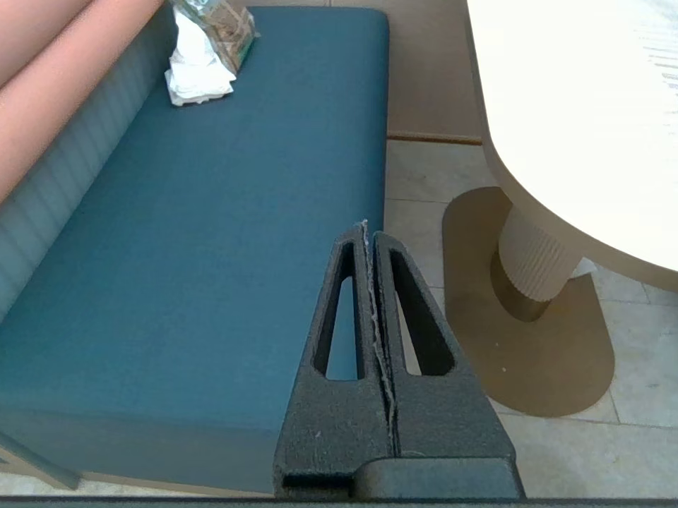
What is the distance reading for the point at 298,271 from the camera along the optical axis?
691 mm

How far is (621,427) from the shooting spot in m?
0.976

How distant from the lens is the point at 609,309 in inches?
45.88

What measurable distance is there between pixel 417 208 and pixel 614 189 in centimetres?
103.4

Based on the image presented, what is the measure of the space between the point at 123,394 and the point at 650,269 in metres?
0.574

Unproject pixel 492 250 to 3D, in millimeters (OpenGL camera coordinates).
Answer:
(420, 8, -1269)

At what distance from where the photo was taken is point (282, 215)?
2.521 feet

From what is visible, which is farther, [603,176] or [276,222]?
[276,222]

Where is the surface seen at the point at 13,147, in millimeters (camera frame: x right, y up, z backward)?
(-423, 139, -581)

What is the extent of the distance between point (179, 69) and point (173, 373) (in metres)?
0.702

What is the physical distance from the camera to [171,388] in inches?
22.58

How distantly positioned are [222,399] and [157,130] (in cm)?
61.1

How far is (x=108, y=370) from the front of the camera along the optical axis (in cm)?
58.6

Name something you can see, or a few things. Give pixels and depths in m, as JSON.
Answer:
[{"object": "table pedestal", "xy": [534, 260], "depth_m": 0.964}]

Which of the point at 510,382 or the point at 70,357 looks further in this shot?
the point at 510,382

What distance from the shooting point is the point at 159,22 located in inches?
40.08

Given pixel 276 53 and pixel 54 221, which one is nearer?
pixel 54 221

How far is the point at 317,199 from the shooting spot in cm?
79.6
